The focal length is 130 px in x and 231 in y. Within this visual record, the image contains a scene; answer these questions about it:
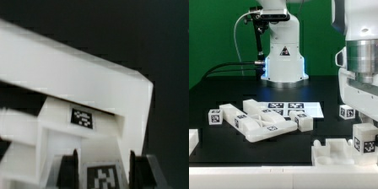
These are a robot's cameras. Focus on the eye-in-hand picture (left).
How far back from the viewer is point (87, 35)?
12.9 centimetres

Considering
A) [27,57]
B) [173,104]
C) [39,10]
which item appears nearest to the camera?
[27,57]

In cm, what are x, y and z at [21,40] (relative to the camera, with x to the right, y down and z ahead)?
(-5.4, -2.1, 9.7)

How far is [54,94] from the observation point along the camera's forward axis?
0.347 ft

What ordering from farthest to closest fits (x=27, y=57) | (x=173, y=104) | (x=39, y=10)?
(x=173, y=104)
(x=39, y=10)
(x=27, y=57)

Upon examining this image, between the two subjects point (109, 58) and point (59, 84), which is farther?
point (109, 58)

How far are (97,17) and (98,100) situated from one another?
48mm

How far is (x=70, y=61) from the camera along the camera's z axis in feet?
0.336

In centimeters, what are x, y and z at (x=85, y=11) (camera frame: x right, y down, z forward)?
(-1.0, -4.3, 12.6)

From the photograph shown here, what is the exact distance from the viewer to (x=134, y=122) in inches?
4.49

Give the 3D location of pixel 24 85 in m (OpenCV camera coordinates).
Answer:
(-0.055, -0.003, 0.102)

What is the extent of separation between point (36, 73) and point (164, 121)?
0.134m

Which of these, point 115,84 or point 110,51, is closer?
point 115,84

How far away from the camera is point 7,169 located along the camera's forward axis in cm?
10.9

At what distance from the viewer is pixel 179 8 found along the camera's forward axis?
0.437ft

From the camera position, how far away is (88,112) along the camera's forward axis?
0.412 ft

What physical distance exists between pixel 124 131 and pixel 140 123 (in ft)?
0.047

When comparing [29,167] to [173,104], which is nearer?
[29,167]

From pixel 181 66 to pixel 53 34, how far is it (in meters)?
0.133

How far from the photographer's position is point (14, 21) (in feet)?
0.398

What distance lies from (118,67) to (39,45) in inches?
2.70

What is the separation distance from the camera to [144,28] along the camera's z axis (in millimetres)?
133

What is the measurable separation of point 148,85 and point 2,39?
0.113 m
